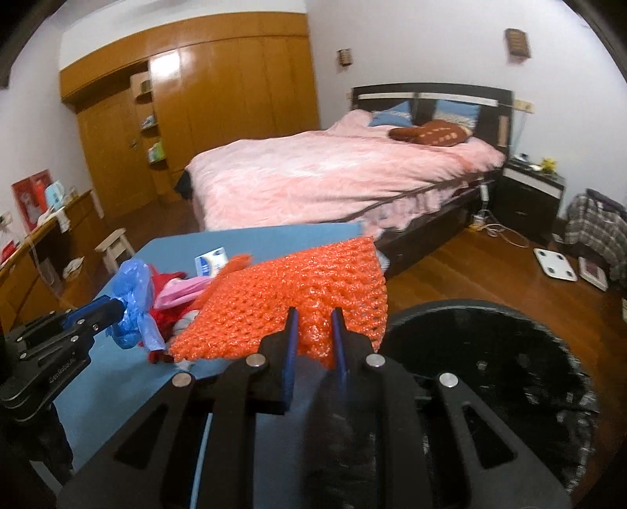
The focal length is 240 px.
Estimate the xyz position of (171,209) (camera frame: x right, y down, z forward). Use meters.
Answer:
(-1.736, -0.580, 2.502)

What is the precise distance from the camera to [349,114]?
7.507 ft

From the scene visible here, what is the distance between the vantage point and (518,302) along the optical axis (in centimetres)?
81.4

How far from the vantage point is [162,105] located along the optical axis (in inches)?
80.66

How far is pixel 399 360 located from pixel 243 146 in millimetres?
1814

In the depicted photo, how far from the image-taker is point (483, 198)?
123.5cm

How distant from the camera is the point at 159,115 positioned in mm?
2089

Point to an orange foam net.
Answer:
(298, 289)

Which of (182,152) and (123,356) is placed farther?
(182,152)

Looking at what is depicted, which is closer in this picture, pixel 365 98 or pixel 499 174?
pixel 499 174

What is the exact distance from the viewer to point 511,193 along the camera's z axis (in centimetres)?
119.1

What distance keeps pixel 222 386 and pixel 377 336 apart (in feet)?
0.287

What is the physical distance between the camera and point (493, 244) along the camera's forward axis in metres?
1.187

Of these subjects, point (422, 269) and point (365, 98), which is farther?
point (365, 98)

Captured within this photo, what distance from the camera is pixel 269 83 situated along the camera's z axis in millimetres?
2615

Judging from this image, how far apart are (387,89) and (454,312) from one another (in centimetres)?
263.1

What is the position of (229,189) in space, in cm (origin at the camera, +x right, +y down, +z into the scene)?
(-27.9, -22.1, 72.8)

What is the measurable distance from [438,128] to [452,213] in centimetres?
66.1
